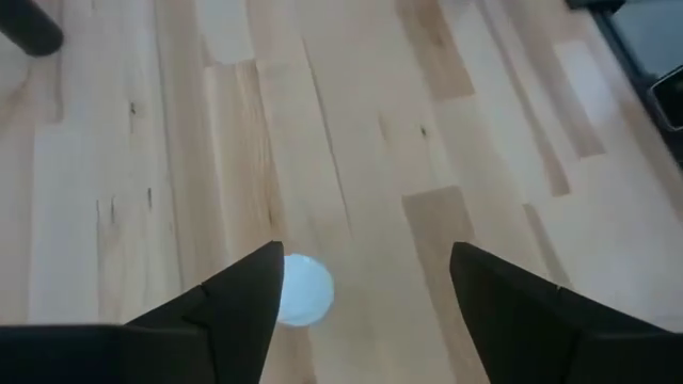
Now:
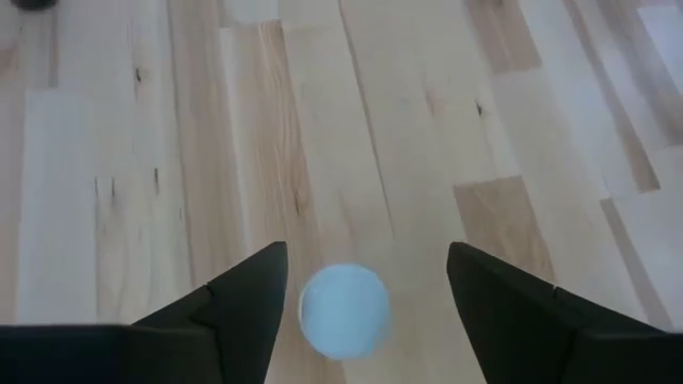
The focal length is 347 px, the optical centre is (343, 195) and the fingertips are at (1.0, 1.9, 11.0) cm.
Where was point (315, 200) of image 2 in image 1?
[286, 211]
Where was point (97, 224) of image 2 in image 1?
[99, 239]
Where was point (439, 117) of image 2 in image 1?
[389, 140]
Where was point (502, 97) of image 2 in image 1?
[442, 121]
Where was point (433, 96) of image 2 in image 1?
[385, 122]
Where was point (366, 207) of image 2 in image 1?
[329, 215]
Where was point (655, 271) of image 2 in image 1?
[567, 261]
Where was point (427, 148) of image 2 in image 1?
[380, 165]
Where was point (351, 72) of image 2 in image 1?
[316, 103]
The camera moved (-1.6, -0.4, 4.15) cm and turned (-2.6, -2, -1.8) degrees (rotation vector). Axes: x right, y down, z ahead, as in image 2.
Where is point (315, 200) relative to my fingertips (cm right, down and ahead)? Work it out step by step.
Match in image 1: (286, 211)
Lens distortion: small
Corrected for the turn = (286, 211) rotated by (2.6, 2, 1.8) degrees = (298, 194)
Shift in x = 298 − 315 = -17 px
Pixels from centre = 298 − 343 = -45 px
Depth = (focal length × move right − pixels from centre × move ahead) ÷ shift = (347 × (-1.6) − (-45) × 4.15) ÷ (-17) = (-555.2 − (-186.75)) ÷ (-17) = -368.45 ÷ (-17) = 21.7 cm
Right of the camera = (x − centre x) × depth ÷ focal length = (315 − 343) × 21.7 ÷ 347 = -1.8 cm
Down from the camera = (y − centre y) × depth ÷ focal length = (200 − 195) × 21.7 ÷ 347 = 0.3 cm
Offset = (right, down, depth) − fingertips = (-1.8, 0.3, 21.7) − (1.0, 1.9, 11.0) = (-2.8, -1.6, 10.7) cm
Between the fingers? no
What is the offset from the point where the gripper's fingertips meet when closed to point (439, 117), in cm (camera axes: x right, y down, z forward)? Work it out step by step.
Match in image 1: (389, 140)
Lens distortion: small
Corrected for the turn = (389, 140) rotated by (2.6, 2, 1.8) degrees = (404, 125)
Shift in x = 404 − 439 = -35 px
Pixels from centre = 404 − 343 = 61 px
Depth = (focal length × move right − pixels from centre × move ahead) ÷ shift = (347 × (-1.6) − 61 × 4.15) ÷ (-35) = (-555.2 − 253.15) ÷ (-35) = -808.35 ÷ (-35) = 23.1 cm
Right of the camera = (x − centre x) × depth ÷ focal length = (439 − 343) × 23.1 ÷ 347 = 6.4 cm
Down from the camera = (y − centre y) × depth ÷ focal length = (117 − 195) × 23.1 ÷ 347 = -5.2 cm
Offset = (right, down, depth) − fingertips = (6.4, -5.2, 23.1) − (1.0, 1.9, 11.0) = (5.4, -7.1, 12.1) cm
Between the fingers? no
